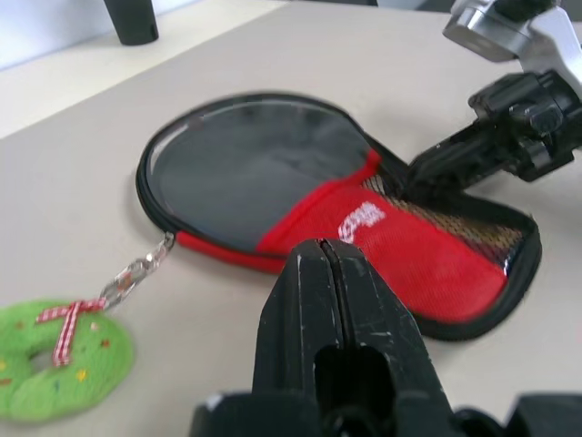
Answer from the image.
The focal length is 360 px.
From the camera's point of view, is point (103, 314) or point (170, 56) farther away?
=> point (170, 56)
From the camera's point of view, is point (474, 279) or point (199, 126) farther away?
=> point (199, 126)
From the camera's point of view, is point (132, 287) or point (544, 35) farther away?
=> point (132, 287)
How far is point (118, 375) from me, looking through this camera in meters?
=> approximately 0.172 m
